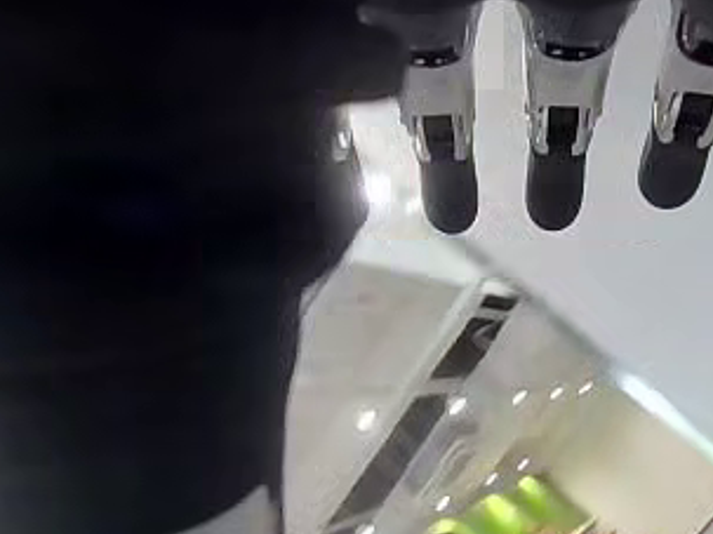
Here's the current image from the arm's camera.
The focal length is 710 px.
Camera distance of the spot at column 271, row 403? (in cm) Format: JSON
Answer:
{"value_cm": 6.4}
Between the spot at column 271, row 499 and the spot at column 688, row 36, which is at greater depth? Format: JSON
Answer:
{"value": "spot at column 688, row 36"}
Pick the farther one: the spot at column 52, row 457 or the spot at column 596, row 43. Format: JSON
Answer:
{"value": "spot at column 596, row 43"}
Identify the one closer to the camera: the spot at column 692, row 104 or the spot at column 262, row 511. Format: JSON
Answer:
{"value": "spot at column 262, row 511"}
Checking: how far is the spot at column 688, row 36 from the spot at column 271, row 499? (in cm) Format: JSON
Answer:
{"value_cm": 8.8}
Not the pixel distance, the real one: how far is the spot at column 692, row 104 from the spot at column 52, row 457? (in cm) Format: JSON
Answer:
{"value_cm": 12.1}
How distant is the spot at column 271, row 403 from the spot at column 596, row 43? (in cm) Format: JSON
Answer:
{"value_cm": 8.8}
